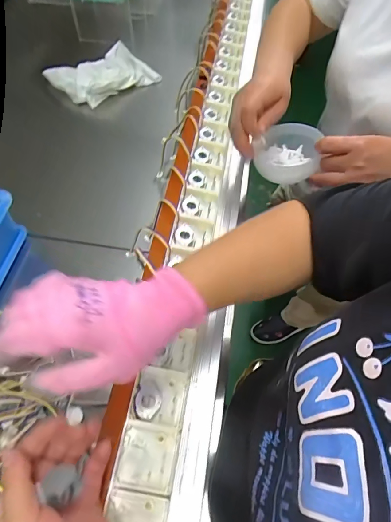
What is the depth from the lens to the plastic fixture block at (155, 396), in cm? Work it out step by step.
Opposite edges: (165, 368), (154, 424)
True size across the line of sight ~ 5.5 cm
Apparent size = sqrt((165 - 154)**2 + (424 - 368)**2) = 57 px
Focal length ~ 350 px
Distance = focal length * true size / apparent size = 350 * 5.5 / 57 = 33.8 cm
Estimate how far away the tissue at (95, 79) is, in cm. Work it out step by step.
Opposite edges: (43, 72), (161, 80)
True size across the line of sight ~ 29.2 cm
Apparent size = sqrt((161 - 43)**2 + (80 - 72)**2) = 118 px
Distance = focal length * true size / apparent size = 350 * 29.2 / 118 = 86.6 cm
